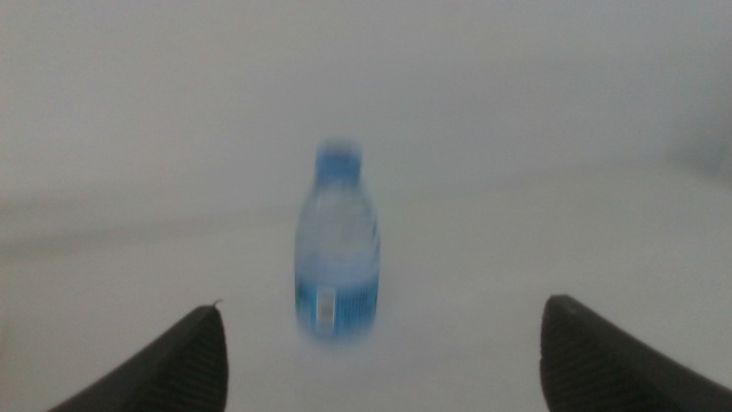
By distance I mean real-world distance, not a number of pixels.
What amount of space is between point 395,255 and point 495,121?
0.240 metres

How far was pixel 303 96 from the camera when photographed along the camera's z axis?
1.793 ft

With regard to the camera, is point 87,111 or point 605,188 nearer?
point 87,111

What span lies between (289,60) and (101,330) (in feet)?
0.987

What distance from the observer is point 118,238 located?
547mm

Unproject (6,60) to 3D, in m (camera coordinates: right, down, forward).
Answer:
(-0.309, -0.126, 0.437)

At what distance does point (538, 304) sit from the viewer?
0.467 metres

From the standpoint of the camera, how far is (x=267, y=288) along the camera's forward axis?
47.8 cm

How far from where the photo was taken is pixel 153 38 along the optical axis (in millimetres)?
469

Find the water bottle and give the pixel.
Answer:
(337, 243)

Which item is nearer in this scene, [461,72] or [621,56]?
[461,72]

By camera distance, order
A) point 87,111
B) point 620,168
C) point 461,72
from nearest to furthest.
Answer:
point 87,111 → point 461,72 → point 620,168

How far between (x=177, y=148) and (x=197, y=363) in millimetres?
466

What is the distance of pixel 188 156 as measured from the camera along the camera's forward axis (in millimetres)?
535

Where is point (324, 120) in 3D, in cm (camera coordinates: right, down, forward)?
(-5.2, -9.7, 56.9)

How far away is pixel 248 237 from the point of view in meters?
0.557

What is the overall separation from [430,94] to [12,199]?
443 millimetres

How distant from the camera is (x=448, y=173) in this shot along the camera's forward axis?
2.194 feet
